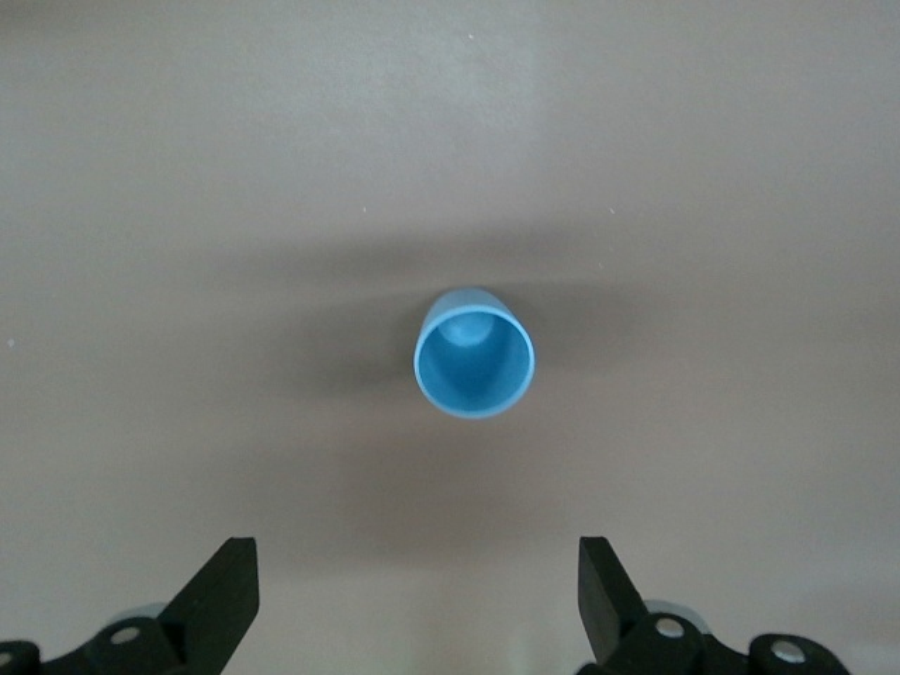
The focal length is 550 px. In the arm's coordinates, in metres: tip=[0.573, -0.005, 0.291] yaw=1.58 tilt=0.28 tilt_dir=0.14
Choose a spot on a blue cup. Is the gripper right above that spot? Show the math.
Blue cup: at (474, 353)
Where the gripper would land: (425, 323)
Gap right in the picture ≈ 0.037 m
Gap up in the picture ≈ -0.045 m
Picture right, in the arm's axes = (cos(yaw), sin(yaw)) = (cos(1.58), sin(1.58)) = (-0.009, 1.000)
Picture up, in the arm's axes = (-sin(yaw), cos(yaw)) = (-1.000, -0.009)
Move = gap right * picture right + gap up * picture up = 0.037 * (-0.009, 1.000) + (-0.045) * (-1.000, -0.009) = (0.045, 0.037) m
New position = tip + move = (0.573, -0.005) + (0.045, 0.037) = (0.618, 0.032) m
Length of the move = sqrt(0.045^2 + 0.037^2) = 0.058 m
Lined up (within 0.02 m)? 0.058 >= 0.02, so no
